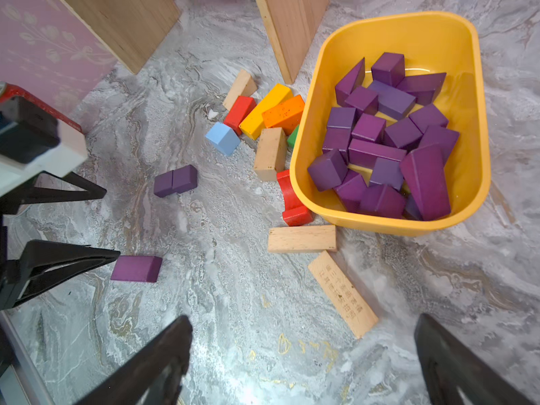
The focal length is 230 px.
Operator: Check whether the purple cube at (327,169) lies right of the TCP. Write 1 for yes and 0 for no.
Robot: 1
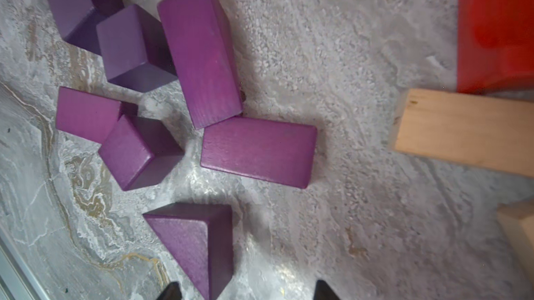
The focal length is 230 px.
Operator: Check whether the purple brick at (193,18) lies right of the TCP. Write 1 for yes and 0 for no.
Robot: 0
